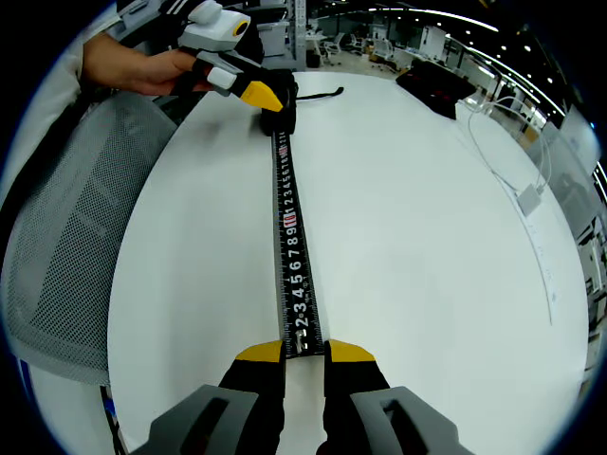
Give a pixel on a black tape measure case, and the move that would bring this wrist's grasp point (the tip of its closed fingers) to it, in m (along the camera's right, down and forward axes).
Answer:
(282, 115), offset (-0.035, -0.219, 0.089)

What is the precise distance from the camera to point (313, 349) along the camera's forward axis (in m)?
0.106

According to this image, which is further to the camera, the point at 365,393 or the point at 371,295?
the point at 371,295

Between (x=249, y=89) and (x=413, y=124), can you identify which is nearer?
(x=249, y=89)

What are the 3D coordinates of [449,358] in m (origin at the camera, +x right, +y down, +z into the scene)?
(0.121, 0.100, 0.116)

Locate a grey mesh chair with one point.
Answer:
(71,218)

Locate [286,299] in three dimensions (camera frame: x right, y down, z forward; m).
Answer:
(-0.014, 0.041, 0.135)

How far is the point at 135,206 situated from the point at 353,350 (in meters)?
0.286

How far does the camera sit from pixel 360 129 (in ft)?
0.826

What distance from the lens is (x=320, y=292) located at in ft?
0.479

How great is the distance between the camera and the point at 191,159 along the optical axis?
225 mm

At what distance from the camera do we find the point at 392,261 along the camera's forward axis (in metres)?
0.158

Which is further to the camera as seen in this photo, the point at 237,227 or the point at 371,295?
the point at 237,227

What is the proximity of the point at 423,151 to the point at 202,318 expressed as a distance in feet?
1.094

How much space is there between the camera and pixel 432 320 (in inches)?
5.24

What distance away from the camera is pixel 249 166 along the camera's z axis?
0.692 feet

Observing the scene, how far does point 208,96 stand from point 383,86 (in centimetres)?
44.8

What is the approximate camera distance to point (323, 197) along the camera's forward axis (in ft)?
0.617

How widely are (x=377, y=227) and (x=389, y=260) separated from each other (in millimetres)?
33
